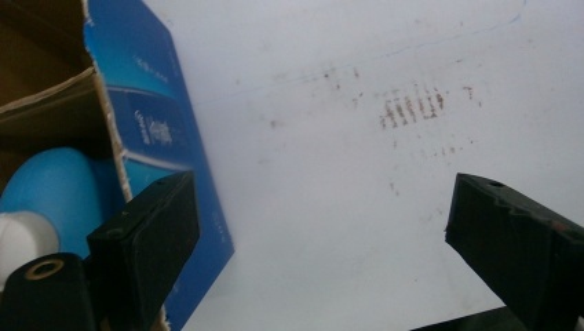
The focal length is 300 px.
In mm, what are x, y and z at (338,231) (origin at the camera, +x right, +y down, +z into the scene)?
(50, 71, 325)

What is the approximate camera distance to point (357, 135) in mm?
321

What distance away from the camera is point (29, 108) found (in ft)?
0.575

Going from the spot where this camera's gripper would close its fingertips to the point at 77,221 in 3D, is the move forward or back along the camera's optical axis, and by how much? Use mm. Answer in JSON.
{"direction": "forward", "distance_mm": 39}

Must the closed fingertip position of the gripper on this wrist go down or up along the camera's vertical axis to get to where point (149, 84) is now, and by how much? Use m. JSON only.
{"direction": "up", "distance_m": 0.067}

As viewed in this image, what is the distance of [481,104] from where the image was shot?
0.321 m

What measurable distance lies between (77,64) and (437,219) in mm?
412

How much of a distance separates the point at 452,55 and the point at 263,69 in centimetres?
20.3

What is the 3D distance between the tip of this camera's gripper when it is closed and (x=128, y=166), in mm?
111

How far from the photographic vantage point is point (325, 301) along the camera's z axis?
1.078 feet

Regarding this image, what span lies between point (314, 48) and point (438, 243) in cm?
25.0

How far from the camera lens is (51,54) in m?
0.271

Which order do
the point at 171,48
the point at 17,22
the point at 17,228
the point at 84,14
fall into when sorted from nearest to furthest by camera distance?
the point at 17,228, the point at 84,14, the point at 17,22, the point at 171,48

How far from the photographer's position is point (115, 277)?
0.199ft

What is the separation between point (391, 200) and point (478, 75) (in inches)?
6.46

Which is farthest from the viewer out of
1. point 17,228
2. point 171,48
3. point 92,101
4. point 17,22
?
point 171,48

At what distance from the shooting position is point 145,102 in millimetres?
205

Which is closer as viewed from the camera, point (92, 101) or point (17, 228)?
point (17, 228)

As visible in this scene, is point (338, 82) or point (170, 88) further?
point (338, 82)

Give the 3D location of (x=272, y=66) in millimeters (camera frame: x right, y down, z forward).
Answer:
(-22, -105, 318)

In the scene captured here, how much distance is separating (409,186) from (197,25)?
11.23 inches

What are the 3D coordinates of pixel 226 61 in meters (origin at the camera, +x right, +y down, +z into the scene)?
(-0.070, -0.111, 0.317)

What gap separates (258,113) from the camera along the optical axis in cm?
32.0

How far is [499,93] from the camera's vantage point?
32.0 cm

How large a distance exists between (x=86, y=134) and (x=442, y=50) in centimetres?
35.7

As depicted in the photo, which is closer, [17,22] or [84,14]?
[84,14]

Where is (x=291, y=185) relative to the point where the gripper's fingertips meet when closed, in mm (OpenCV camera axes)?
(-11, 14, 209)
